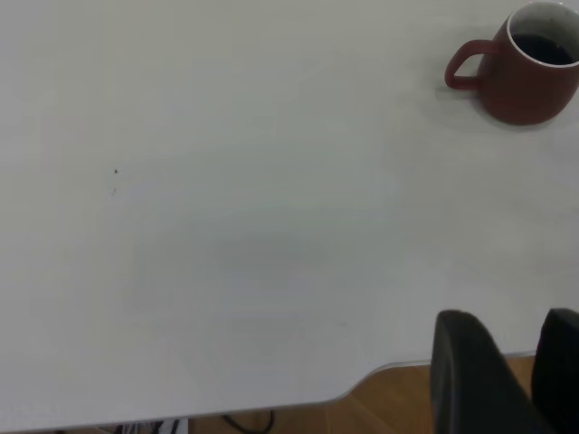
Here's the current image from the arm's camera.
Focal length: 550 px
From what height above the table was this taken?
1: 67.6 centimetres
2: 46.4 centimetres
2
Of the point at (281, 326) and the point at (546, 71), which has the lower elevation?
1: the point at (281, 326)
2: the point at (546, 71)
1
